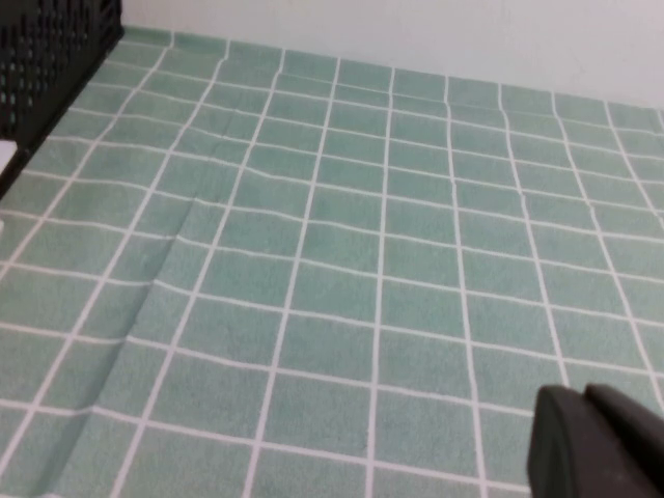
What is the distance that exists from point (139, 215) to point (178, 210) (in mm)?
23

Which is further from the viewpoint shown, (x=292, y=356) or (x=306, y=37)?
(x=306, y=37)

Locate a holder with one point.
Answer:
[42, 67]

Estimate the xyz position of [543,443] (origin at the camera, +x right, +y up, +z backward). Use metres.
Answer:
(0.038, -0.032, -0.108)

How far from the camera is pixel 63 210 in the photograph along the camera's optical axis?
35.6 centimetres

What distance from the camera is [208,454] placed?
26.4 centimetres

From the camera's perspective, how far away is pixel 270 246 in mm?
363

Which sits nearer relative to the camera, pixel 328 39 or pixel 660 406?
pixel 660 406

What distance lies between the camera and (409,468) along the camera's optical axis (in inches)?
10.86

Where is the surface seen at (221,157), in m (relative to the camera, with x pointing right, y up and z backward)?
(-0.068, 0.066, -0.417)

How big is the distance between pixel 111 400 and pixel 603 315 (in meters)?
0.273

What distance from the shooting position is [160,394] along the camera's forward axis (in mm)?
281

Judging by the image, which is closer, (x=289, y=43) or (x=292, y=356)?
(x=292, y=356)

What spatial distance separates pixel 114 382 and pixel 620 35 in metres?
0.479

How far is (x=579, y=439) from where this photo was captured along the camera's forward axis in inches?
3.63

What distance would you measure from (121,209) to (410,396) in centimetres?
19.5

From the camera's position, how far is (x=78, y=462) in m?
0.252

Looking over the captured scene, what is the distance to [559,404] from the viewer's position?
10.4cm
